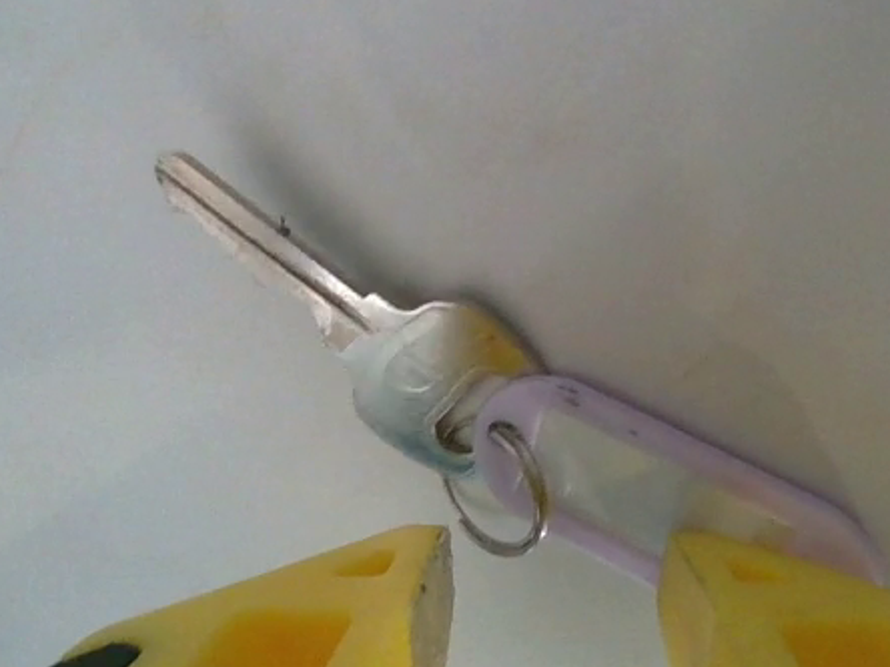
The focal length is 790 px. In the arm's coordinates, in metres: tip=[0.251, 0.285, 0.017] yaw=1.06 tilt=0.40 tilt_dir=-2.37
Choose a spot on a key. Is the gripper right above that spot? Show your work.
Key: pixel (427, 363)
Spot straight below the gripper: (569, 554)
Gap right in the picture ≈ -0.018 m
Gap up in the picture ≈ 0.023 m
Picture right, in the arm's axes = (cos(yaw), sin(yaw)) = (cos(1.06), sin(1.06)) = (0.489, 0.872)
Picture up, in the arm's axes = (-sin(yaw), cos(yaw)) = (-0.872, 0.489)
Move = gap right · picture right + gap up · picture up = -0.018 · (0.489, 0.872) + 0.023 · (-0.872, 0.489) = (-0.029, -0.004) m
New position = tip + move = (0.251, 0.285) + (-0.029, -0.004) = (0.222, 0.281) m
Distance to move = √((-0.029)² + (-0.004)²) = 0.029 m
Lined up (within 0.02 m)? 0.029 ≥ 0.02, so no
